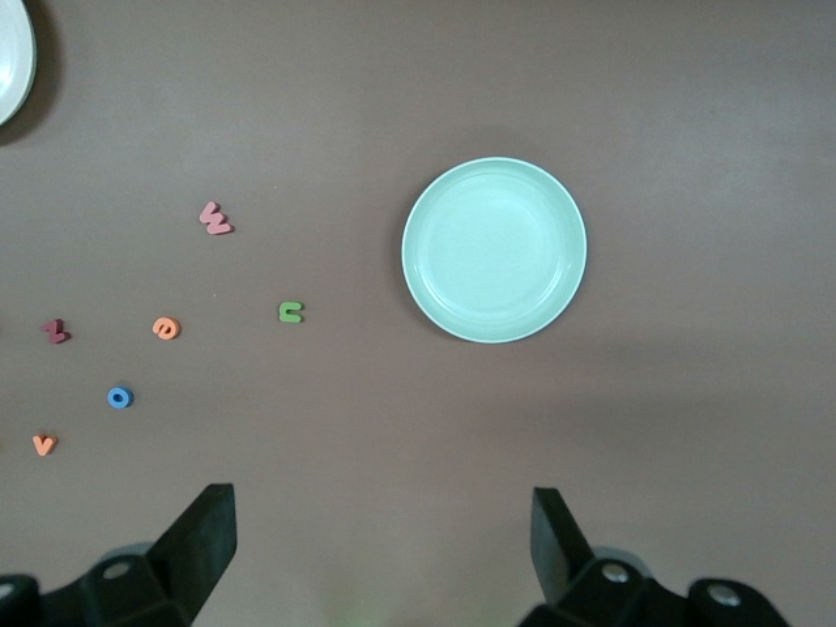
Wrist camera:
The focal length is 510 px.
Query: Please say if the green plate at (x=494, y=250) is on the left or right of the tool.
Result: right
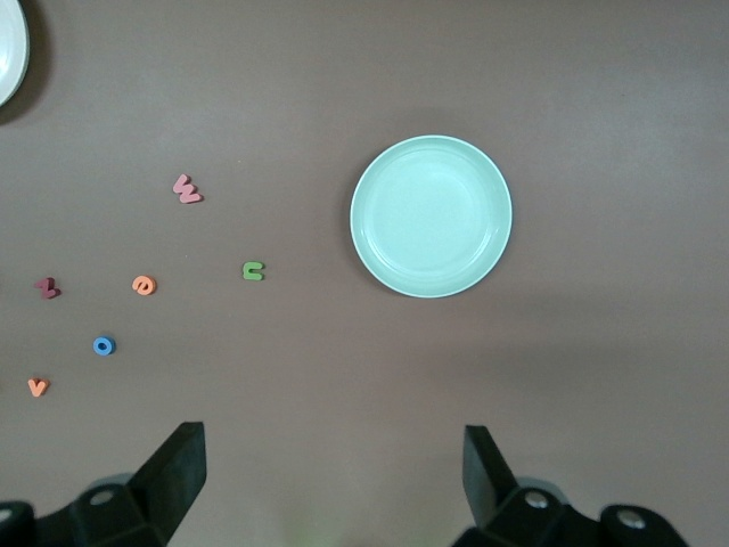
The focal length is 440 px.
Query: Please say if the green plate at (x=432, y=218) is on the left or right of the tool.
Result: right
